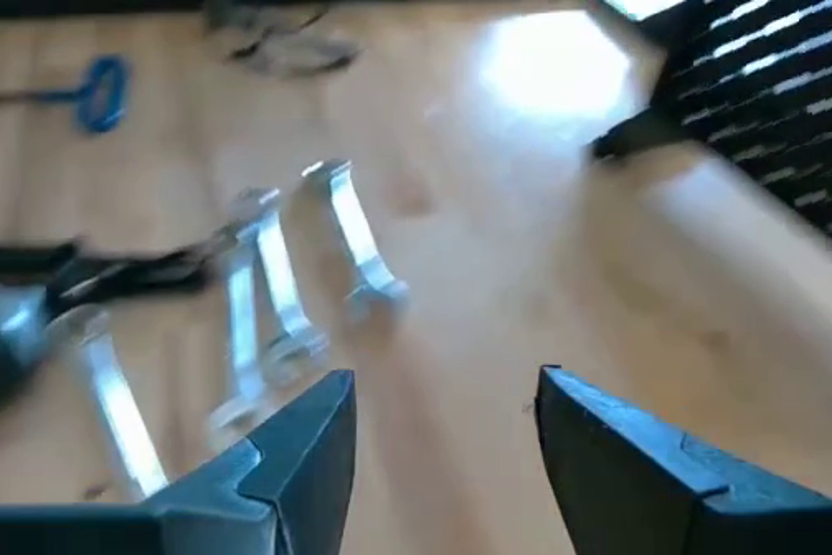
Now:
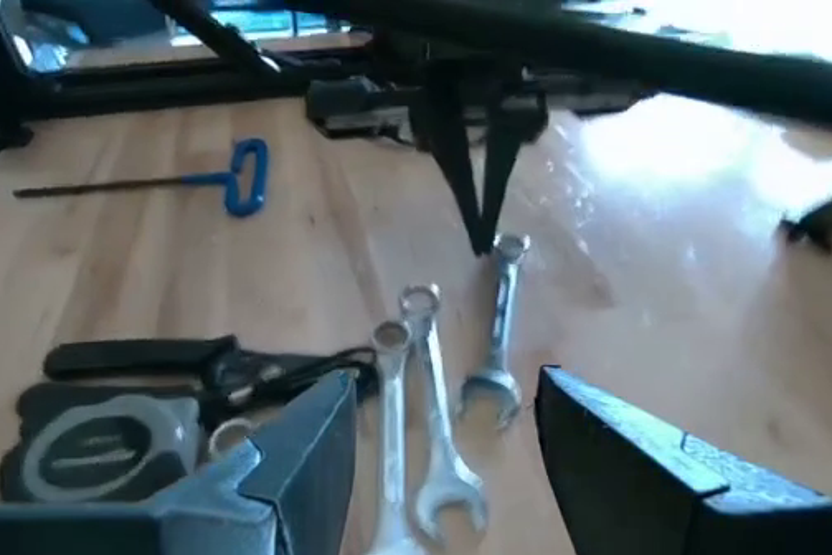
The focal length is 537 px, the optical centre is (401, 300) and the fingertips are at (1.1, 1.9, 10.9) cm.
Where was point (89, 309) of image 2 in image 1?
out of view
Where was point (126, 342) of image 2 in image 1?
out of view
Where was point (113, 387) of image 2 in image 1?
out of view
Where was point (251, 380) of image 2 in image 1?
[96, 275]
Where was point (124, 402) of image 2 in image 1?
out of view
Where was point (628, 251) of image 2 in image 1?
[455, 167]
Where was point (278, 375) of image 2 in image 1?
[123, 270]
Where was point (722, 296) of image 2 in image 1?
[529, 208]
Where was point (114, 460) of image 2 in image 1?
out of view
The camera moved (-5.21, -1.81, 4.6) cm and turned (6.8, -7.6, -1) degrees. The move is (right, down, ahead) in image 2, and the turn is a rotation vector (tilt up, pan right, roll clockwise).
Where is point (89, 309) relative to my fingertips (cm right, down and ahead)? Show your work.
Match in image 1: out of view, so can't triangulate
Depth ≈ 29.9 cm
Right of the camera = (x - centre x) · depth / focal length = (89 - 401) · 29.9 / 537 = -17.4 cm
Down from the camera = (y - centre y) · depth / focal length = (309 - 300) · 29.9 / 537 = 0.5 cm
Offset = (right, down, depth) - fingertips = (-17.4, 0.5, 29.9) - (1.1, 1.9, 10.9) = (-18.5, -1.4, 19.0) cm
Is that point where the fingertips would close? no
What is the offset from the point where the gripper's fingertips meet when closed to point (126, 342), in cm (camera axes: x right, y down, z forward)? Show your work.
Match in image 1: out of view, so can't triangulate
Depth ≈ 26.7 cm
Right of the camera = (x - centre x) · depth / focal length = (126 - 401) · 26.7 / 537 = -13.7 cm
Down from the camera = (y - centre y) · depth / focal length = (342 - 300) · 26.7 / 537 = 2.1 cm
Offset = (right, down, depth) - fingertips = (-13.7, 2.1, 26.7) - (1.1, 1.9, 10.9) = (-14.8, 0.2, 15.8) cm
Is that point where the fingertips would close? no
